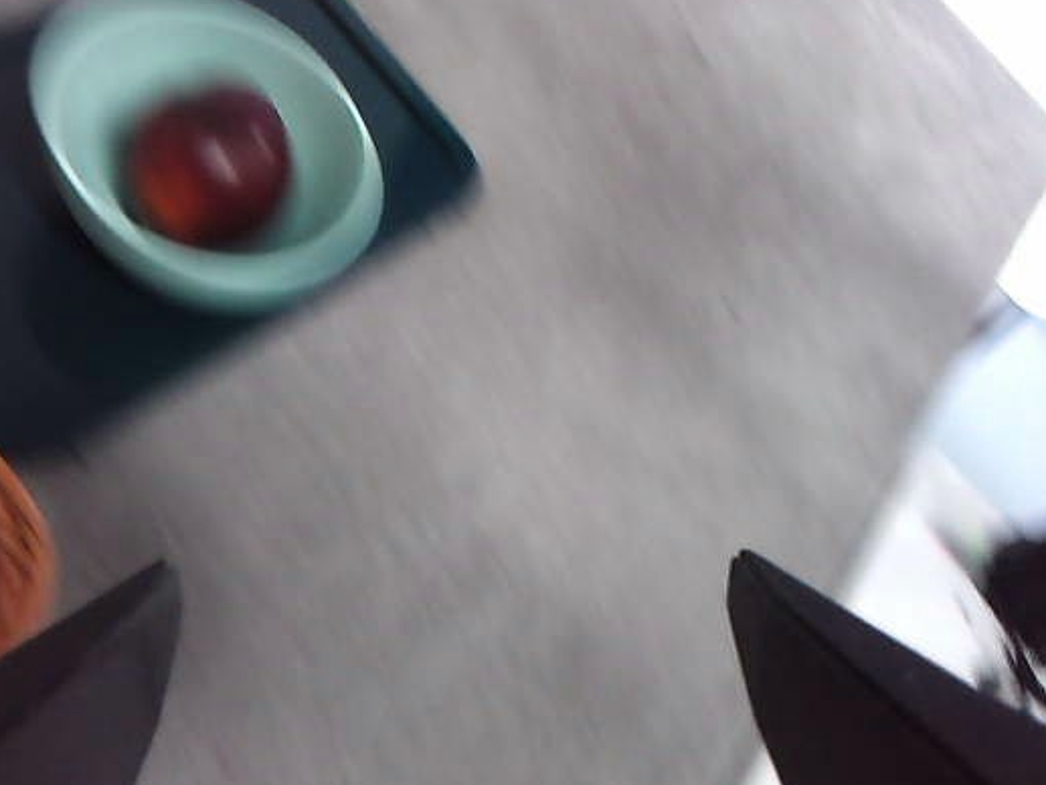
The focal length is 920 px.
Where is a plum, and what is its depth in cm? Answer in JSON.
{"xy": [209, 168], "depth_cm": 34.2}
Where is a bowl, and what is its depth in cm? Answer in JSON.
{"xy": [102, 67], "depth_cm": 35.1}
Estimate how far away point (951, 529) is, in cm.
51.3
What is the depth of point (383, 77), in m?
0.47
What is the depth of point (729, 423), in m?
0.47
